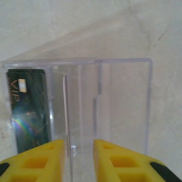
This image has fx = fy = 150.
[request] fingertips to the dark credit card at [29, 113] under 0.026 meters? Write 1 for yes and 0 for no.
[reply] 0
